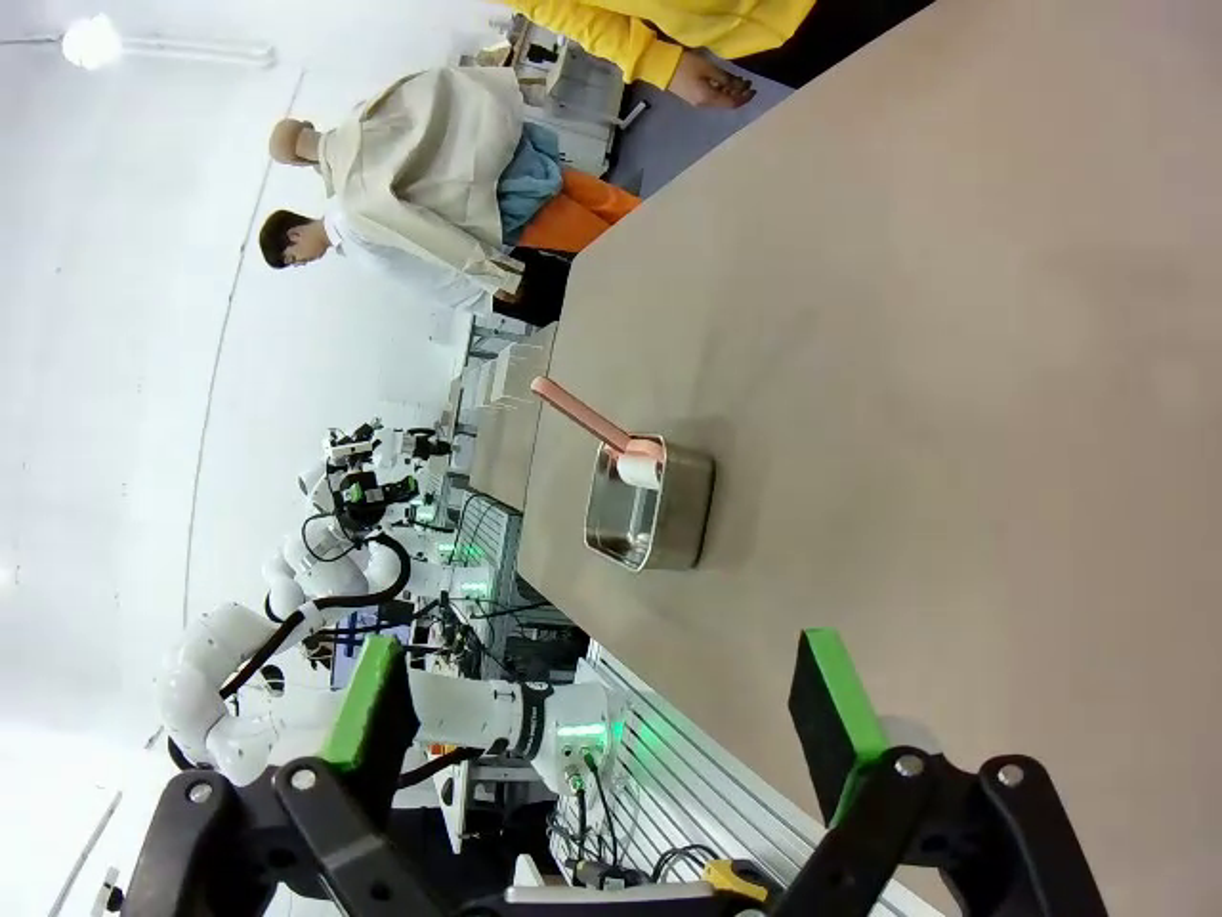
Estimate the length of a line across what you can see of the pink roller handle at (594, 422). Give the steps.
Real size ≈ 11.1 cm
Edges: (533, 380), (629, 447)
Apparent size = √((629 - 533)² + (447 - 380)²) = 117 px
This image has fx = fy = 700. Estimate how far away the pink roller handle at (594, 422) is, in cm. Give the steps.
Distance = focal length · real size / apparent size = 700 · 11.1 / 117 = 66.4 cm
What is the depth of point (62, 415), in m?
3.774
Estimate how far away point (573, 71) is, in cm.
378.3
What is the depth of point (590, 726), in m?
1.047
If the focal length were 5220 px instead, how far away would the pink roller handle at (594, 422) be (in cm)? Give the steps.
Distance = focal length · real size / apparent size = 5220 · 11.1 / 117 = 495.2 cm
